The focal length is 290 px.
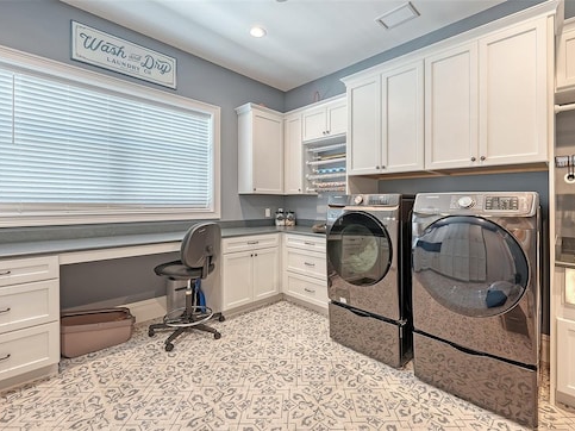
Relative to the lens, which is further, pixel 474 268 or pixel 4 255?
pixel 4 255

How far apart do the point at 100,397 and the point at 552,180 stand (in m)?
2.97

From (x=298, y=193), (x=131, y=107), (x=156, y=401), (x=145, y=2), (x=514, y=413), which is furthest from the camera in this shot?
(x=298, y=193)

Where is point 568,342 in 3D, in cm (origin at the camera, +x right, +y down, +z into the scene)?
(156, 70, 147)

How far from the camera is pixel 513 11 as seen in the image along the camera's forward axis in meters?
2.15

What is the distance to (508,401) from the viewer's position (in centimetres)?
148

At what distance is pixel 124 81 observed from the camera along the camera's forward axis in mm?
2933

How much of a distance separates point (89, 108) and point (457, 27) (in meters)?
3.36

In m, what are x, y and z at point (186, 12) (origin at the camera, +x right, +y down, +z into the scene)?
(-0.84, -1.73, 2.61)

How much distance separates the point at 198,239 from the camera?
2549 millimetres

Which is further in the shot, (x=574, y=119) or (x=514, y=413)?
(x=574, y=119)

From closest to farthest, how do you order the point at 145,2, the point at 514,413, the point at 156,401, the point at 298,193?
the point at 514,413, the point at 156,401, the point at 145,2, the point at 298,193

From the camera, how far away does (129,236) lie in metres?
2.88

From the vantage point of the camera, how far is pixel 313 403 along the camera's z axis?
1.72 metres

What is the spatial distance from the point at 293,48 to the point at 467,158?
2111mm

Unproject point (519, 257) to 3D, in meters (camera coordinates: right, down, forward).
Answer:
(1.22, 0.22, 1.42)

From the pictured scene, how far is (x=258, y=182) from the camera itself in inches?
144

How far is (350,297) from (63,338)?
84.9 inches

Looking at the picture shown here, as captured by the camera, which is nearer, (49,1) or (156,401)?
(156,401)

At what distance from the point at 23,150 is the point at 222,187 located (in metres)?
1.71

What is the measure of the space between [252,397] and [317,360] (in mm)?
571

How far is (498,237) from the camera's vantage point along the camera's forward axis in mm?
1480

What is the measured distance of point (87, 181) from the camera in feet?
9.19
